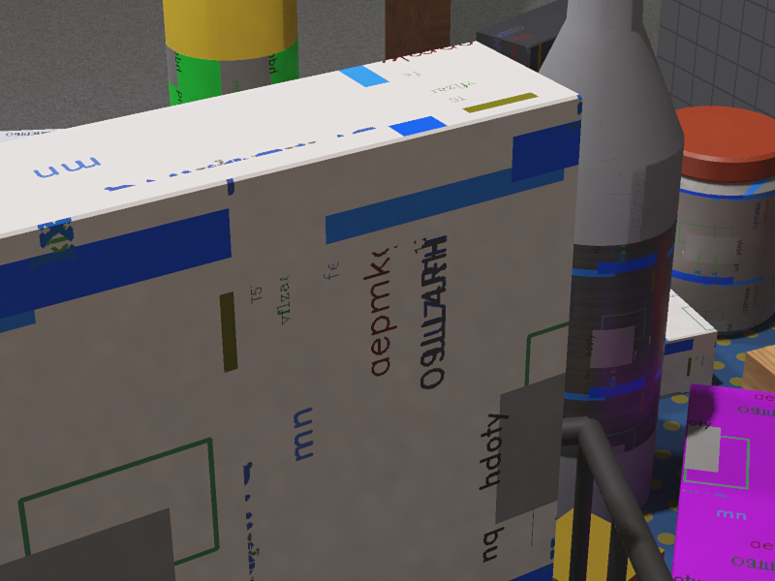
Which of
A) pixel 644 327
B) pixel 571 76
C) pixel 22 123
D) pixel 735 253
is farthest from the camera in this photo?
pixel 22 123

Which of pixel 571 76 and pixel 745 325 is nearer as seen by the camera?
pixel 571 76

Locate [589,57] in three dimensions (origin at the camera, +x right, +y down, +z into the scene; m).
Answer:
(0.084, -0.096, 0.643)

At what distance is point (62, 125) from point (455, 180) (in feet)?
8.947

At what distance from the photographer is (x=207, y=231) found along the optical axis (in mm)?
390

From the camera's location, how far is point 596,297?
0.675 meters

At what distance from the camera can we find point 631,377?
700 millimetres

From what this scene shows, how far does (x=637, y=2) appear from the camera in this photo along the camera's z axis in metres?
0.640

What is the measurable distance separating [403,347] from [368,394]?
0.055ft

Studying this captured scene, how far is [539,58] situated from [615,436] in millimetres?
239

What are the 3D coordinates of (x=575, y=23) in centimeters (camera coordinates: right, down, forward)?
(7.8, -11.1, 64.6)

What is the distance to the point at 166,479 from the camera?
1.366ft

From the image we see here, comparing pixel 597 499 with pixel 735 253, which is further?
pixel 735 253

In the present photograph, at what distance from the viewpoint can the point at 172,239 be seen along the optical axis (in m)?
0.386

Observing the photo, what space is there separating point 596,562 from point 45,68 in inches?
113.28

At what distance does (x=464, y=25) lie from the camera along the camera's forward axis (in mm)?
3572

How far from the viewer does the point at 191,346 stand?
0.402 metres

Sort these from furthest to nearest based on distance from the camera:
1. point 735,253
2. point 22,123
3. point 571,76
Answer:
point 22,123
point 735,253
point 571,76

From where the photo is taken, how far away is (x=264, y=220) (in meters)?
0.398

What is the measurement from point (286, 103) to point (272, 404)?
8.4 centimetres

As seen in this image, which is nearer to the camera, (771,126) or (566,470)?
(566,470)

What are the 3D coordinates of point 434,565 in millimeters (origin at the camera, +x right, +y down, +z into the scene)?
(15, 86, 487)

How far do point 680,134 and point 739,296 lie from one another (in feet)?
0.758
